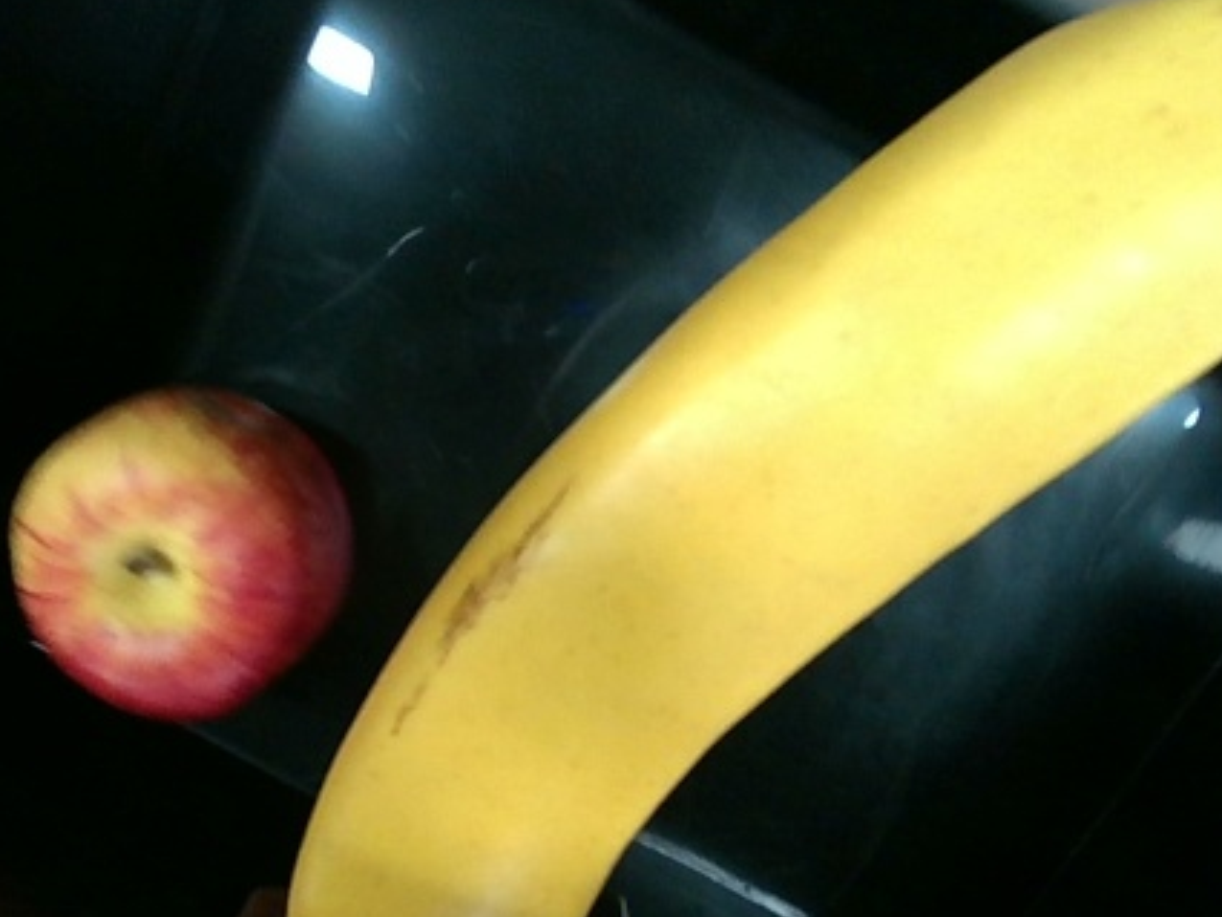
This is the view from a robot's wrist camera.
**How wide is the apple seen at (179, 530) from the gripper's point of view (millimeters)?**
About 74 mm

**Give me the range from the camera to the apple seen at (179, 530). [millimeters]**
About 229 mm

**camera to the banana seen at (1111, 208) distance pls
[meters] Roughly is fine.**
About 0.10 m

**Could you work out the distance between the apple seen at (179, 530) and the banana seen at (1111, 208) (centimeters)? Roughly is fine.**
About 18 cm

